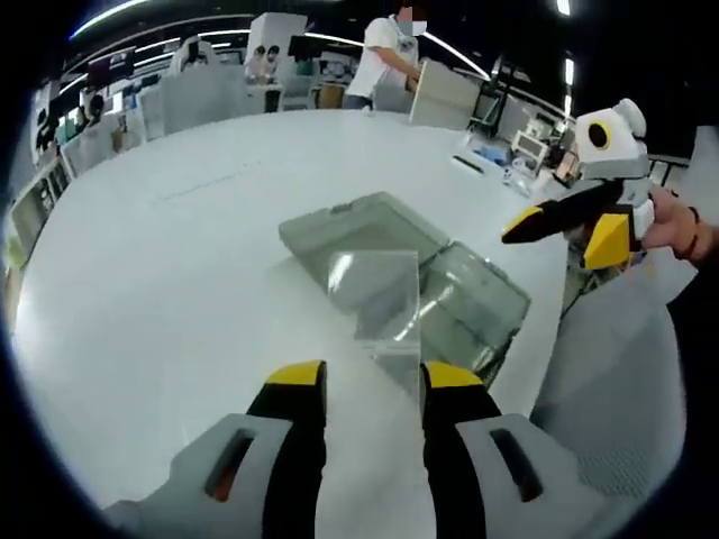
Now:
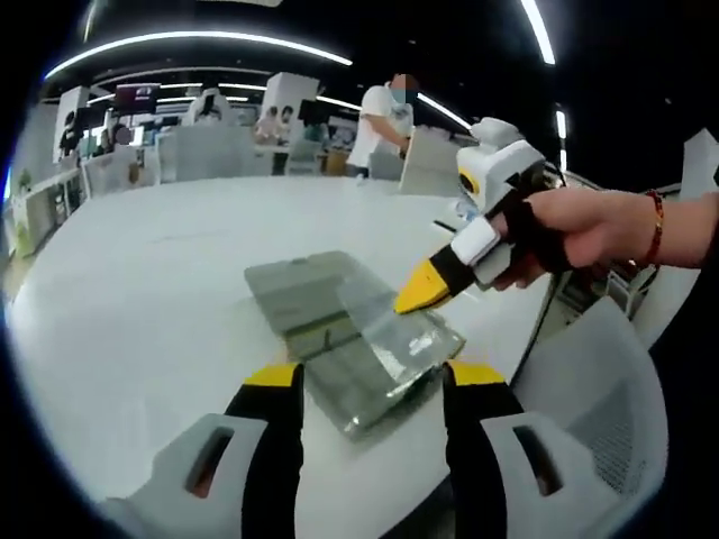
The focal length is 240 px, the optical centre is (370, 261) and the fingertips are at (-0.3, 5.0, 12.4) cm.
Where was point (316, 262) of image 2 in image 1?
[360, 207]
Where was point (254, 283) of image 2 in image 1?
[293, 239]
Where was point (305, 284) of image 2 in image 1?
[353, 232]
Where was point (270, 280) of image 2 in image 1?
[312, 233]
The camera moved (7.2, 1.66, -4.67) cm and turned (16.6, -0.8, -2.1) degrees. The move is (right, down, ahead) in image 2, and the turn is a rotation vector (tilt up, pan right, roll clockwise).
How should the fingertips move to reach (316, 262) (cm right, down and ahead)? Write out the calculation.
Match in image 1: (360, 207)
Lens distortion: small
Without the rotation = (360, 207) rotated by (-16.6, 0.8, 2.1) degrees = (364, 277)
Shift in x = 364 − 316 = 48 px
Pixels from centre = 364 − 370 = -6 px
Depth = (focal length × move right − pixels from centre × move ahead) / shift = (240 × 7.2 − (-6) × (-4.67)) / 48 = (1728 − 28.02) / 48 = 1699.98 / 48 = 35.4 cm
Right of the camera = (x − centre x) × depth / focal length = (316 − 370) × 35.4 / 240 = -8.0 cm
Down from the camera = (y − centre y) × depth / focal length = (262 − 261) × 35.4 / 240 = 0.1 cm
Offset = (right, down, depth) − fingertips = (-8.0, 0.1, 35.4) − (-0.3, 5.0, 12.4) = (-7.7, -4.9, 23.0) cm
Is that point where the fingertips would close? no
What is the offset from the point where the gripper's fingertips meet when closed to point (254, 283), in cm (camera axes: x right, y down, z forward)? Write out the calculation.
Match in image 1: (293, 239)
Lens distortion: too large to triangulate
Estimated depth ≈ 26.9 cm
Right of the camera ≈ -14.2 cm
Down from the camera ≈ 2.8 cm
Offset = (right, down, depth) − fingertips = (-14.2, 2.8, 26.9) − (-0.3, 5.0, 12.4) = (-13.9, -2.2, 14.5) cm
Is that point where the fingertips would close? no
